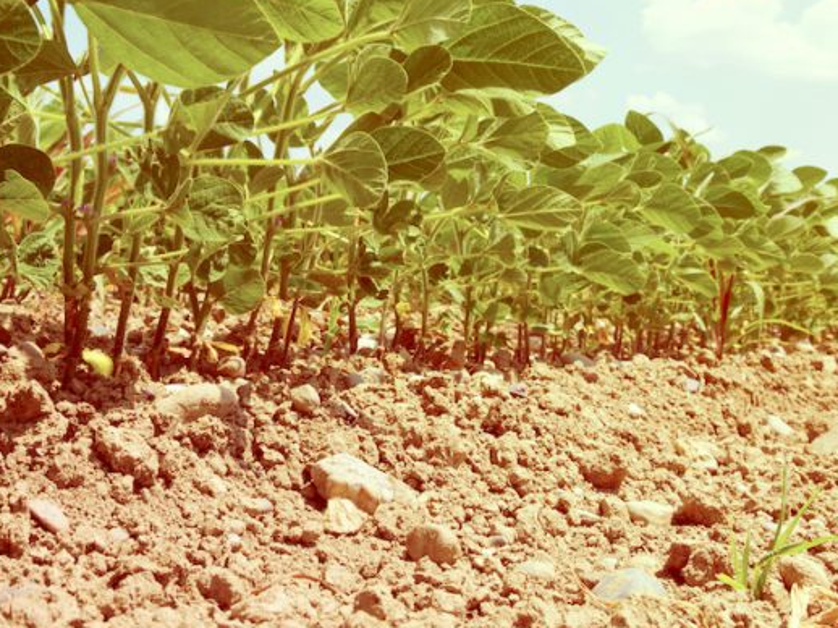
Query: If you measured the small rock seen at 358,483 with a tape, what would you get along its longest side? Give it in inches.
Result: 2.0 inches
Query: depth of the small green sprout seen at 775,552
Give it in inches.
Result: 30.0 inches
